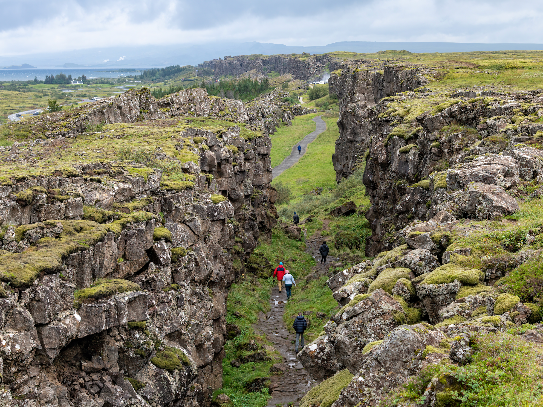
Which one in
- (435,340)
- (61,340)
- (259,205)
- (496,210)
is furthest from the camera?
(259,205)

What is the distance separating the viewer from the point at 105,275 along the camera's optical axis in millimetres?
18323

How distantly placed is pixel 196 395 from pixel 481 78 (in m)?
61.9

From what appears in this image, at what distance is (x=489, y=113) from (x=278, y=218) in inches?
1574

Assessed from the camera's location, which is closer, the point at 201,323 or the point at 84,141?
the point at 201,323

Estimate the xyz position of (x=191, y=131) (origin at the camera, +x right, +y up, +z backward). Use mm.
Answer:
(-7589, 6787, -43624)

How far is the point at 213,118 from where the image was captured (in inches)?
2452

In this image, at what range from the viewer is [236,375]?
93.3 ft

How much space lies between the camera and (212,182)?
122 ft

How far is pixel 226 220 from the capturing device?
124 ft

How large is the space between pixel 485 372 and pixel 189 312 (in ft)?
55.1

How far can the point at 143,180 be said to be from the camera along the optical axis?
984 inches

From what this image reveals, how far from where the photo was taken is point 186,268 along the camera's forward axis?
923 inches

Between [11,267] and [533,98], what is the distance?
138 feet

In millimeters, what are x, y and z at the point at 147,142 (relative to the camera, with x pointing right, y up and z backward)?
(-10241, 5081, -38102)

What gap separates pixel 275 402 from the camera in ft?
81.5

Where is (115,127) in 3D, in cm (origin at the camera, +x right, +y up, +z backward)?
(-1610, 782, -4748)

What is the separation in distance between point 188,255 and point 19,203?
8845 mm

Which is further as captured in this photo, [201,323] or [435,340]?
[201,323]

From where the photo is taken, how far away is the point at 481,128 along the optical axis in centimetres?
3460

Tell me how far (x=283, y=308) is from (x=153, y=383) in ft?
73.3

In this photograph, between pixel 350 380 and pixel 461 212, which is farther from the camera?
pixel 461 212

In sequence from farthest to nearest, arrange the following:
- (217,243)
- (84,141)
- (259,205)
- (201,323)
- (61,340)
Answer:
(259,205) > (84,141) > (217,243) > (201,323) > (61,340)
